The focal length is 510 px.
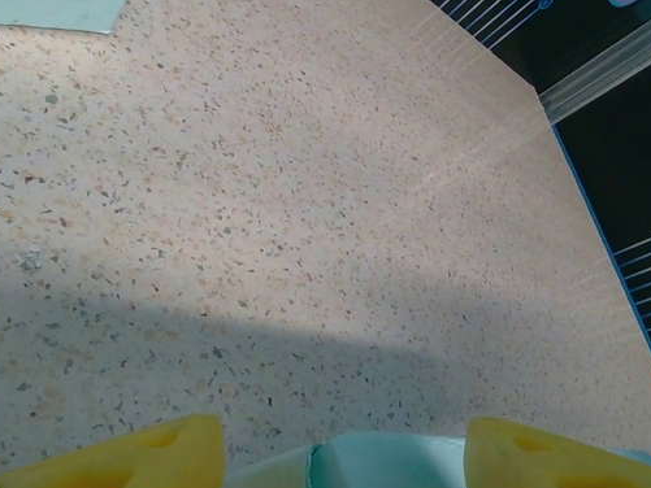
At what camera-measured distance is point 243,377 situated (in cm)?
20.0

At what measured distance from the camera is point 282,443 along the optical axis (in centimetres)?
19.8

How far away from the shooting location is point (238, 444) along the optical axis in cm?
18.5

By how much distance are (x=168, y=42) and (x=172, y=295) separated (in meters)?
0.139

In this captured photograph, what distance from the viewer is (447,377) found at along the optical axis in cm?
29.0

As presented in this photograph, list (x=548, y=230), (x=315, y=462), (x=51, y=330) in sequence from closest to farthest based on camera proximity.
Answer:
(x=315, y=462) → (x=51, y=330) → (x=548, y=230)

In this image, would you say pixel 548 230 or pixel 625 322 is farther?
pixel 625 322

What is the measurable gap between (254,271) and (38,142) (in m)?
0.098

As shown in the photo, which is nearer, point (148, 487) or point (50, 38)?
point (148, 487)

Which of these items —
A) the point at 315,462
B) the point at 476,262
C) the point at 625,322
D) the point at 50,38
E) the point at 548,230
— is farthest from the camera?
the point at 625,322

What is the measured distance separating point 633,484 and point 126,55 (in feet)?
0.812

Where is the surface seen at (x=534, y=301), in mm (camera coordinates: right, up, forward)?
(176, -49, 419)

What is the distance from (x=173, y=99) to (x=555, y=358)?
34.0cm

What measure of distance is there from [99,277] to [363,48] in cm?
30.8

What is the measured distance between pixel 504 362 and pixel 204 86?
25.8 cm

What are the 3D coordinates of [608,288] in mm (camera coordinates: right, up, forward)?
(328, -52, 574)

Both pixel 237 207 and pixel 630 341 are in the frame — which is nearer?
pixel 237 207

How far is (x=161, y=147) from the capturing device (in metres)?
0.225

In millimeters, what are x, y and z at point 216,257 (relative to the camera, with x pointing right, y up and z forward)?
(-47, -6, 218)

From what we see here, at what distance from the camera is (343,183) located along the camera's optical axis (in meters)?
0.307

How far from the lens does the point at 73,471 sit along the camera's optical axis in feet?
0.230

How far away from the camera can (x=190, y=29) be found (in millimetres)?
275

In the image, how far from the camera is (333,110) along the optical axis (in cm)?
33.6
